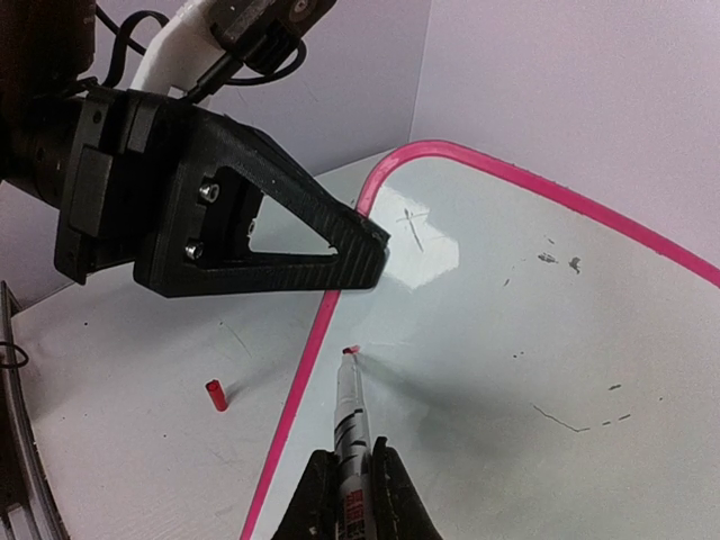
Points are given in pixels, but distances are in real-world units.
dist the point at (496, 397) to the point at (145, 255)? Roughly is fine.
~14 cm
dist the point at (628, 181) to the point at (677, 276)? Roughly is fine.
~47 cm
dist the point at (188, 209) to the point at (582, 146)? Roughly is fine.
~57 cm
Let me know the depth of the point at (611, 188). Roughly is fine.
About 48 cm.
Tell me the distance from the camera to the point at (628, 181). Roughly is fine.
The camera is 45 cm from the point at (628, 181).
Depth-wise, the point at (677, 276) or the point at (582, 146): which comes first?
The point at (677, 276) is closer.
